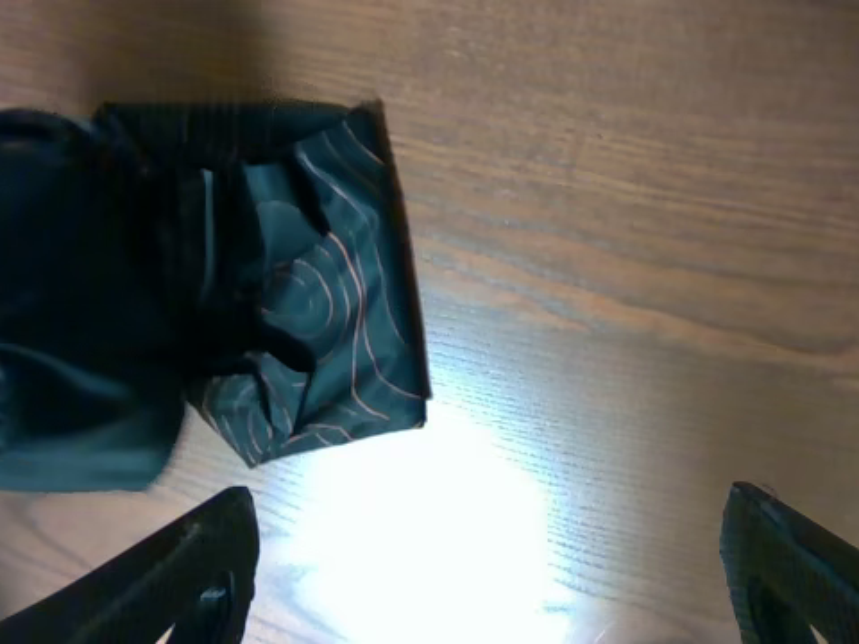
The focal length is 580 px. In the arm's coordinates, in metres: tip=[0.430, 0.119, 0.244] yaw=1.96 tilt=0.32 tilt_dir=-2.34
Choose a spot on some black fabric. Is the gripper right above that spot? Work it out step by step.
Black fabric: pixel (229, 190)
Spot straight below the gripper: (543, 321)
Error right in the picture ≈ -0.187 m
Error up in the picture ≈ 0.077 m
Picture right, in the arm's axes = (cos(yaw), sin(yaw)) = (cos(1.96), sin(1.96)) = (-0.379, 0.925)
Picture up, in the arm's axes = (-sin(yaw), cos(yaw)) = (-0.925, -0.379)
Move = error right × picture right + error up × picture up = -0.187 × (-0.379, 0.925) + 0.077 × (-0.925, -0.379) = (0.000, -0.202) m
Goal = tip + move = (0.430, 0.119) + (0.000, -0.202) = (0.430, -0.083) m
Length of the move = √(0.000² + (-0.202)²) = 0.202 m
Lined up (within 0.02 m)? 0.202 ≥ 0.02, so no
